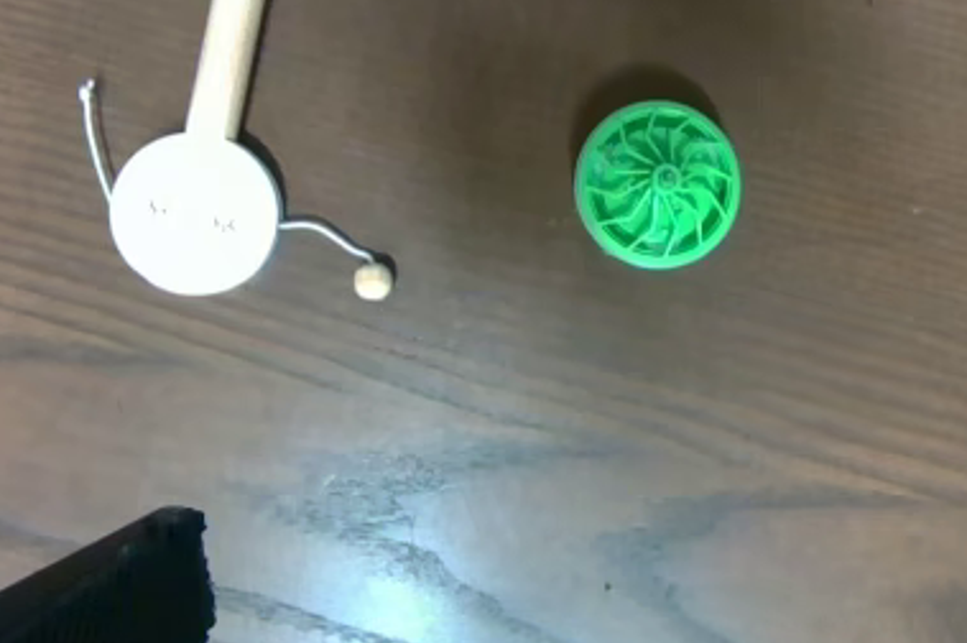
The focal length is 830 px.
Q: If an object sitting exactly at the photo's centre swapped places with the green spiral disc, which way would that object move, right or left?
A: right
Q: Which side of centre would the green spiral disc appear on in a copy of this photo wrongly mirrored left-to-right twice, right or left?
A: right
